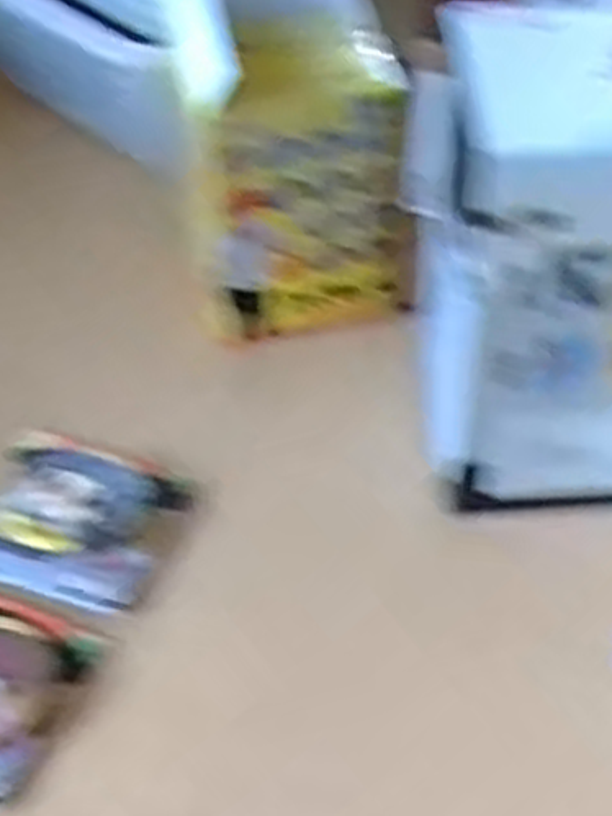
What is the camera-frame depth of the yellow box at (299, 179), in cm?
58.8
